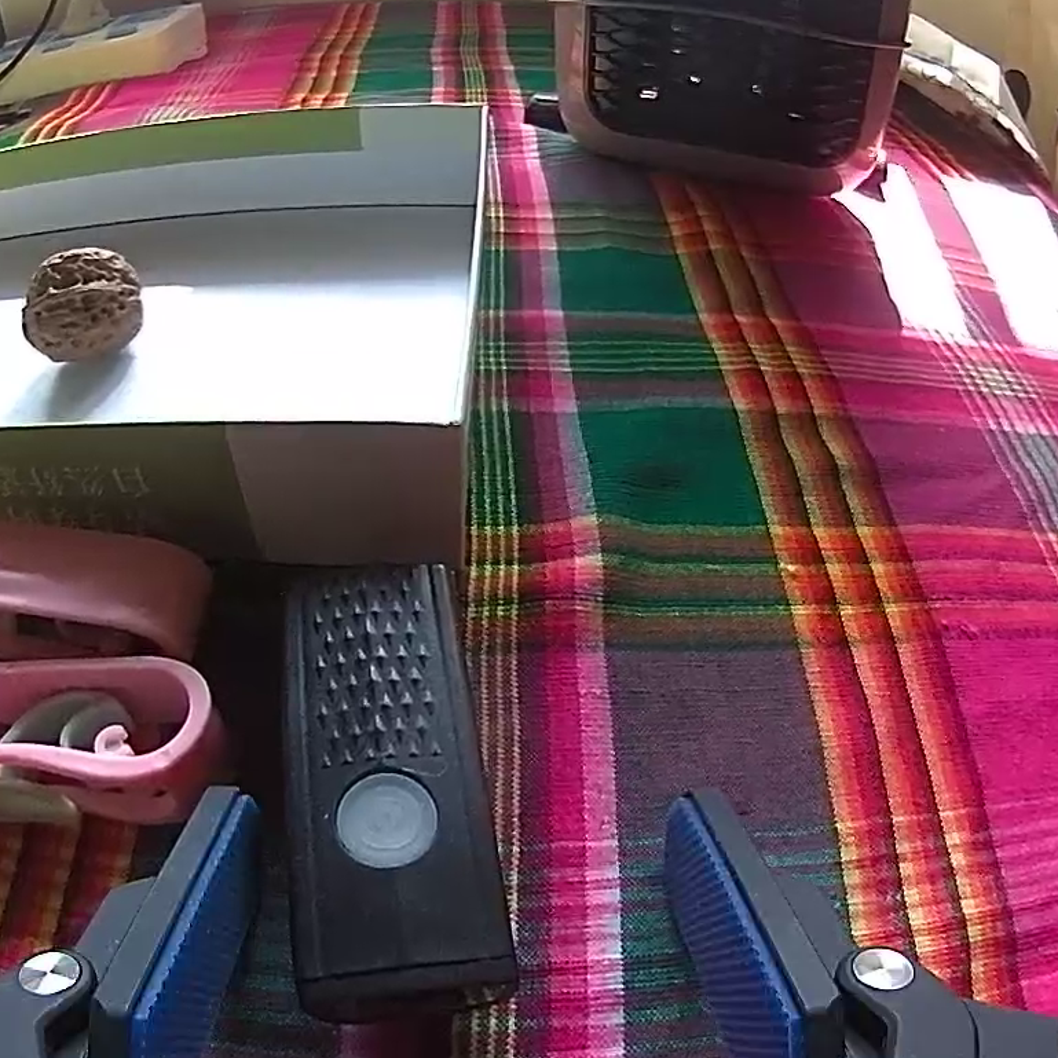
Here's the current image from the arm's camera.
Question: To put the black remote on the opposite side of the pink clip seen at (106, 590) in the camera's view, should it be moved right or left?
Answer: left

Question: If a flashlight at the pink clip were aimed straight at the black remote, which way across the photo would its beam point, right or left?
Answer: right

Question: Compared with the pink clip, does the black remote have more room between it and the photo's bottom edge?
Answer: no

Question: If you cropped rows off the top of the photo one at a time, which of the pink clip or the black remote would disappear first?
Answer: the pink clip

